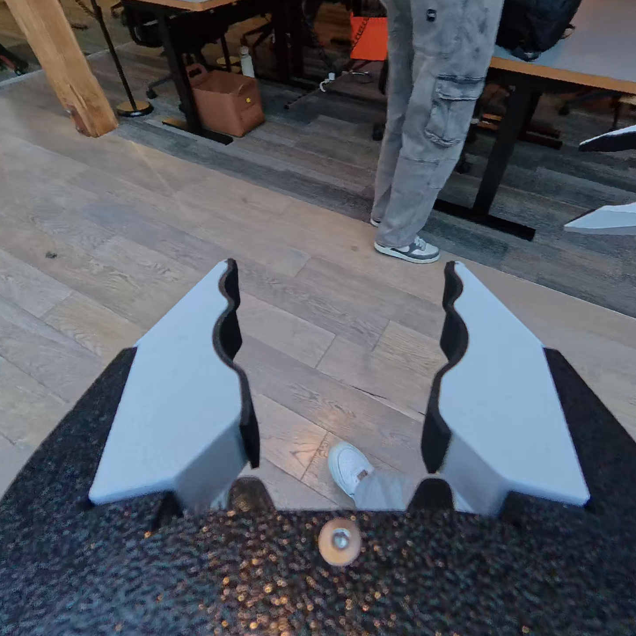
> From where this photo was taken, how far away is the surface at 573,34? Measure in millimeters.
1335 millimeters
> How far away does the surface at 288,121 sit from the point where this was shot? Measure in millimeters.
2477 millimeters
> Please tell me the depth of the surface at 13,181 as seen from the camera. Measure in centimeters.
206.6 centimeters
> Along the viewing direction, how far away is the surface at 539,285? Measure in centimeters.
148.2 centimeters
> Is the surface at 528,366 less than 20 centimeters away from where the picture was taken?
yes
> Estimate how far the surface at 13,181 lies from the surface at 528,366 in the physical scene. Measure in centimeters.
275.0 centimeters
